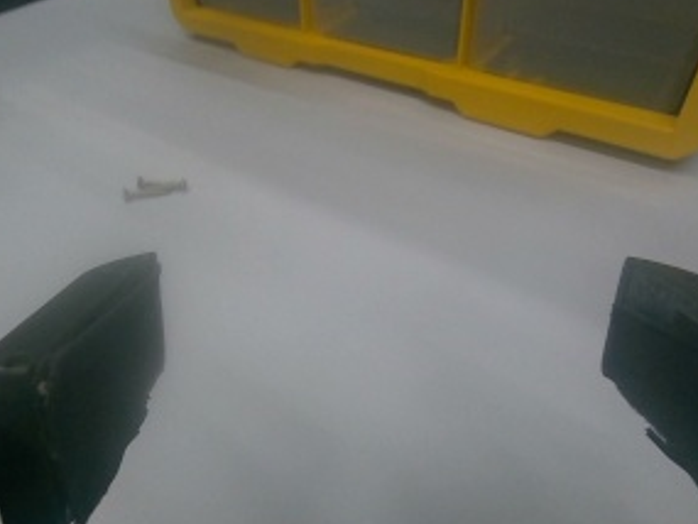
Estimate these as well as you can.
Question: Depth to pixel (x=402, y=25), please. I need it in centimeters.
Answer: Pixel (x=402, y=25) sits about 33.2 centimeters away.

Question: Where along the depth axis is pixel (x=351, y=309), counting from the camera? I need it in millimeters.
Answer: 222 millimeters or so.

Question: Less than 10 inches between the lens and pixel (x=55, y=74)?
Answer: No

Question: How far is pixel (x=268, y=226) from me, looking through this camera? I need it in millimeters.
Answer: Its depth is about 262 millimeters.

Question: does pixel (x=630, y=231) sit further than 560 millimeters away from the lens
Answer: No

